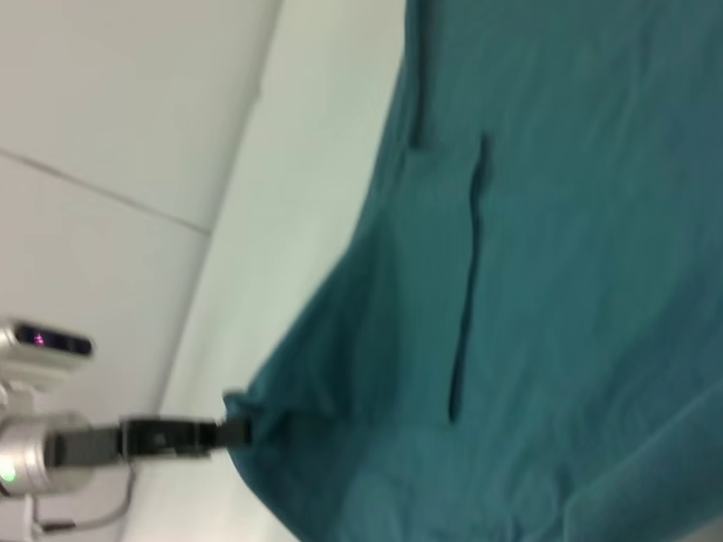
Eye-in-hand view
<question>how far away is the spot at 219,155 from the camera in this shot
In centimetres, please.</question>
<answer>It's 90.7 centimetres away.</answer>
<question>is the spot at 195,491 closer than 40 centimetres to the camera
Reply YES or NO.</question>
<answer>NO.</answer>
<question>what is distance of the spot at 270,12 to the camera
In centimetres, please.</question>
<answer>About 92.2 centimetres.</answer>
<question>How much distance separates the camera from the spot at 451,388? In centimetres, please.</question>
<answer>42.6 centimetres.</answer>
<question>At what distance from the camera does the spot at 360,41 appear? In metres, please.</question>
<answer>Approximately 0.681 metres.</answer>
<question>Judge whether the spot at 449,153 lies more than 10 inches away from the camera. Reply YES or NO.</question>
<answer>YES.</answer>
